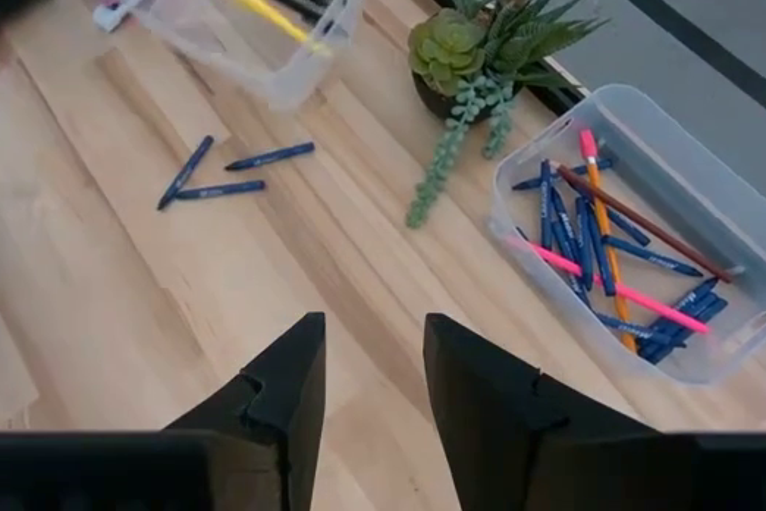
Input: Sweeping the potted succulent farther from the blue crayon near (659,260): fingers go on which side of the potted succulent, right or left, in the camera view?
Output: Right.
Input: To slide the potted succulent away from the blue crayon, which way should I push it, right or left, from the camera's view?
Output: Left.
